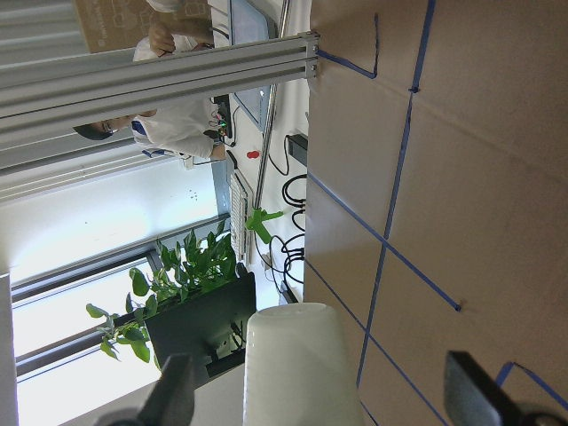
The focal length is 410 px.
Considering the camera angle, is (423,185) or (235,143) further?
(235,143)

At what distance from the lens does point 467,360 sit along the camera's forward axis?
0.442 ft

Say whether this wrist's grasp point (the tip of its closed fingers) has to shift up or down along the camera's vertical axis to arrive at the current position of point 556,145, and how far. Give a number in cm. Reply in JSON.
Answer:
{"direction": "up", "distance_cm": 12.0}

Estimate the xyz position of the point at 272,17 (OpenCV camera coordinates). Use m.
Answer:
(-0.028, -0.423, 0.892)

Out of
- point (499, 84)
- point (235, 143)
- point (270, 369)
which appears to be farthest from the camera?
point (235, 143)

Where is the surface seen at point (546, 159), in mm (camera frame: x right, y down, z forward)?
(245, -51, 387)

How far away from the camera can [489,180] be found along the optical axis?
452 millimetres

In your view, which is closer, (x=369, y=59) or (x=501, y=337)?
(x=501, y=337)

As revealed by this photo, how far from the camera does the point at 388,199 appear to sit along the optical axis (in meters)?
0.62

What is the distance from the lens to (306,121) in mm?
908

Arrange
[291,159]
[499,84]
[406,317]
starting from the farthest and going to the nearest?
1. [291,159]
2. [406,317]
3. [499,84]

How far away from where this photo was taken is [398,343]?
725 millimetres

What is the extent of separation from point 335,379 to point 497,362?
0.46 metres

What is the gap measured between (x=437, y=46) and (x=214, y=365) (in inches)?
43.38

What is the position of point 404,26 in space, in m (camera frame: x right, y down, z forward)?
(0.141, -0.222, 0.490)

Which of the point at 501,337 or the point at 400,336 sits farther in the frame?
the point at 400,336

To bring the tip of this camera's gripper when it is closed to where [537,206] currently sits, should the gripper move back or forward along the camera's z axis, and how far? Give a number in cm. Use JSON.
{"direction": "forward", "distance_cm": 25.0}

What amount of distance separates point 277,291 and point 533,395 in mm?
994

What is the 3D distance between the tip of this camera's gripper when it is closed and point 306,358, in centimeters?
0.4

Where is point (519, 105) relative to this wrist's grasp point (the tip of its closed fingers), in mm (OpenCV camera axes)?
(212, -161, 235)

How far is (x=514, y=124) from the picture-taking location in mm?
405

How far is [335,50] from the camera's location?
0.62m

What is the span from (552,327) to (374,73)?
14.66 inches

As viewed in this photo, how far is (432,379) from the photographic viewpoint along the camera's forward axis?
2.184 feet

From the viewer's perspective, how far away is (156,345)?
1.11 m

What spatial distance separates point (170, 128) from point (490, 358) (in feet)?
4.69

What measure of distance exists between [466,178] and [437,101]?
96mm
